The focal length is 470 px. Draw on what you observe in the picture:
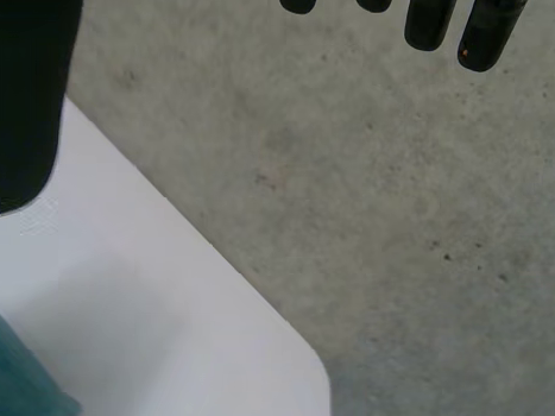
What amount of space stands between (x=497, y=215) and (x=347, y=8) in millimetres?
305

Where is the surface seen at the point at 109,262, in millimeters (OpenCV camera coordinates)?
(-152, 48, 429)

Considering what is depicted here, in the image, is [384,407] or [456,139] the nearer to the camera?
[456,139]

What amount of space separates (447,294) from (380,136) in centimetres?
21.9

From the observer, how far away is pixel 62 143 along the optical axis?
19.78 inches

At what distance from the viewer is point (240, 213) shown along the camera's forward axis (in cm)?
60.0

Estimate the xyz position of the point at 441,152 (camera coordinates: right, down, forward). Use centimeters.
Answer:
(19.7, -6.7, 55.6)

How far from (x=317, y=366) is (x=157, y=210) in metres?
0.279

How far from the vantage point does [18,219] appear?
14.82 inches

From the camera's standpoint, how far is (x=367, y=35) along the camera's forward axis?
0.533 metres

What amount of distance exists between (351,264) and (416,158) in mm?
156

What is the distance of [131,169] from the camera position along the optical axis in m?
0.582

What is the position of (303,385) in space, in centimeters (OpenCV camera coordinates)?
(3.0, 19.9, 54.0)

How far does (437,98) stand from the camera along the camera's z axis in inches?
21.31

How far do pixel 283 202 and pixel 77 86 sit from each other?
296mm

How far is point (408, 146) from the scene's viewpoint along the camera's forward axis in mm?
560

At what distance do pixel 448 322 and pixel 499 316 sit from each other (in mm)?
64

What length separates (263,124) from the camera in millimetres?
570

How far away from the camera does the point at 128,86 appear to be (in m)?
0.573
